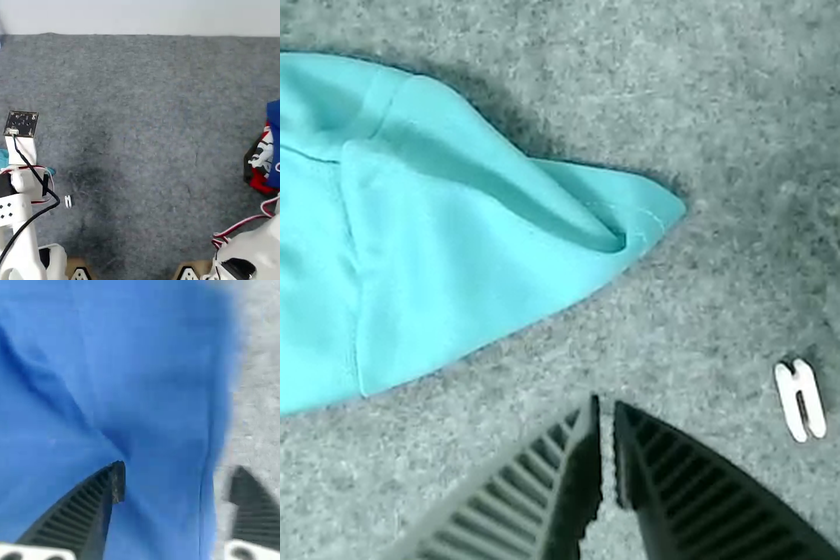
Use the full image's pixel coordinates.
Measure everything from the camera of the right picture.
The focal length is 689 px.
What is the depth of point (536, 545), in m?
0.09
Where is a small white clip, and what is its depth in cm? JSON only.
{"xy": [796, 398], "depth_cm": 18.5}
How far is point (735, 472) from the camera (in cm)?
11.1
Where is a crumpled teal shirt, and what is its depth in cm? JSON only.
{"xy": [352, 262], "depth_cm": 18.2}
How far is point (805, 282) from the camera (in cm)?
18.3
